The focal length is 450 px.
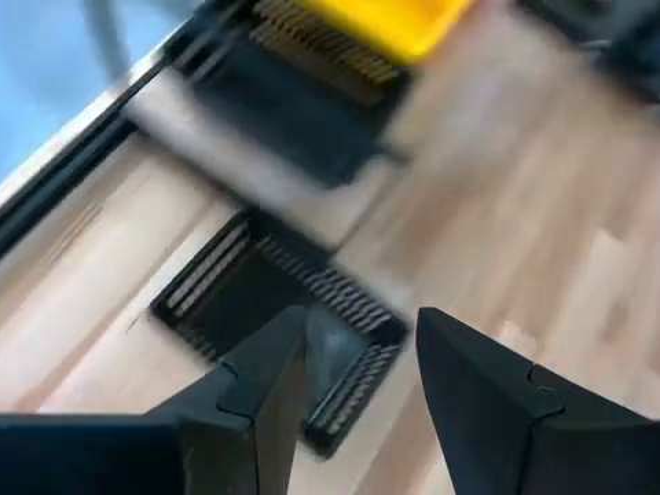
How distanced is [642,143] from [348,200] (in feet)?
1.24

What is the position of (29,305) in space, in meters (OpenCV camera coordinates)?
(-0.225, 0.044, 0.329)

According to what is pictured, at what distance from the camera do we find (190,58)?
297mm

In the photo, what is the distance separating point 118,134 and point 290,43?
0.532ft

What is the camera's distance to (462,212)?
1.396 ft

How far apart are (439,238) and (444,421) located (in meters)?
0.34

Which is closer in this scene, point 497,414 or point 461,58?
point 497,414

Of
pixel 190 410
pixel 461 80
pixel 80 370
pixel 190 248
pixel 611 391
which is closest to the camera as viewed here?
pixel 190 410

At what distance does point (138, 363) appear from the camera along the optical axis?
1.089 feet

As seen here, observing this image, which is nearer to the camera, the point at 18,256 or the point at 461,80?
the point at 18,256

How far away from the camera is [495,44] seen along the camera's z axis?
1.640 ft

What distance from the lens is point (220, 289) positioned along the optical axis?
1.168 feet

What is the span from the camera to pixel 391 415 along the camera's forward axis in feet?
1.17

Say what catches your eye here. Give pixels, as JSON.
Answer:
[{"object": "yellow basket", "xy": [388, 21]}]

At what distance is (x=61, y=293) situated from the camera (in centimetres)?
33.6

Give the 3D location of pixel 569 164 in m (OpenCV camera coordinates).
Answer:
(0.254, -0.088, 0.469)

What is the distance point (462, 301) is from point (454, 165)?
0.14 m

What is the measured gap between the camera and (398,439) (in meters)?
0.35
